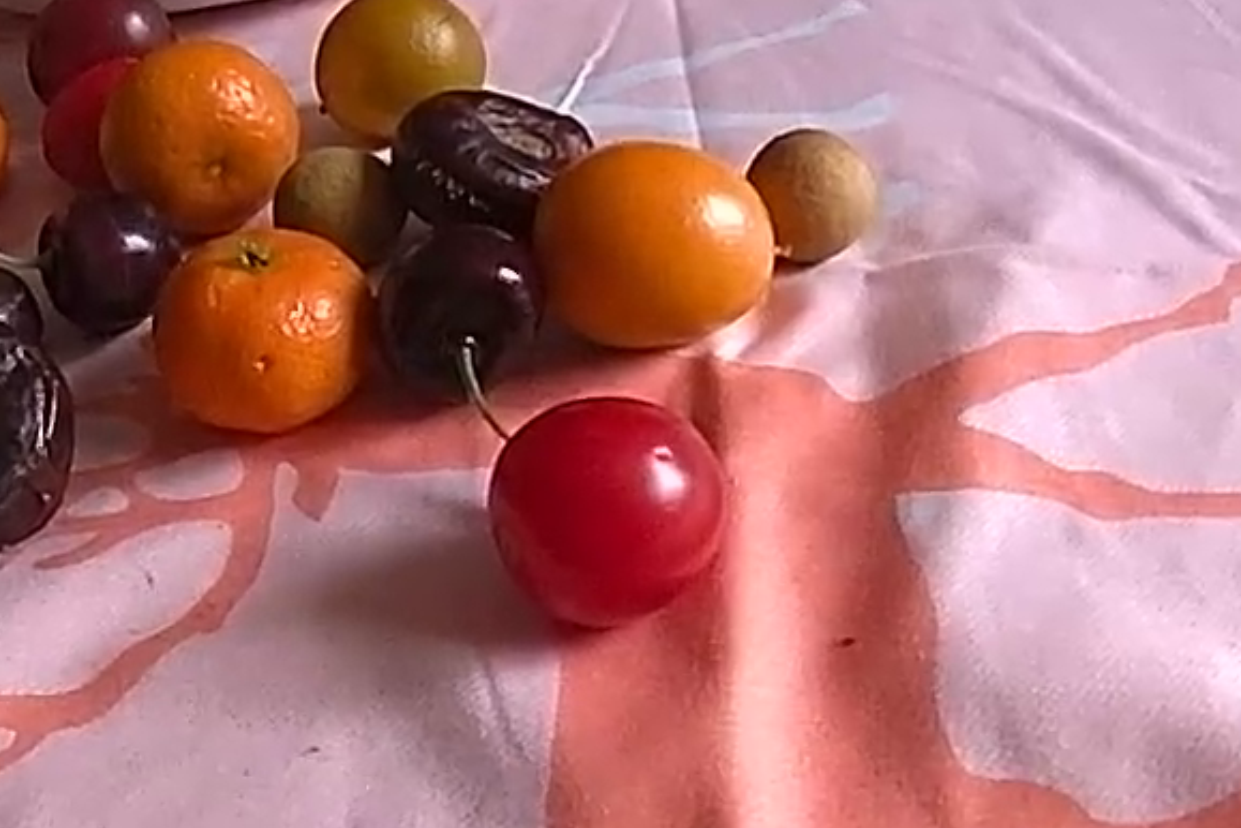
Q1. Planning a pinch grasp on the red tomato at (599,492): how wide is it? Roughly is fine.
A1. 3 centimetres.

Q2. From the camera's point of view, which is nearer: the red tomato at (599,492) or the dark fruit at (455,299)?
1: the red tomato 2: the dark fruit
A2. 1: the red tomato

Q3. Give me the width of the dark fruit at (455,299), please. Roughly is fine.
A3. 3 centimetres.

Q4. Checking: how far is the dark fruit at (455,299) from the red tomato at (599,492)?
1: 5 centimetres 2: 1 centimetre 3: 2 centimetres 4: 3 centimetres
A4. 1: 5 centimetres

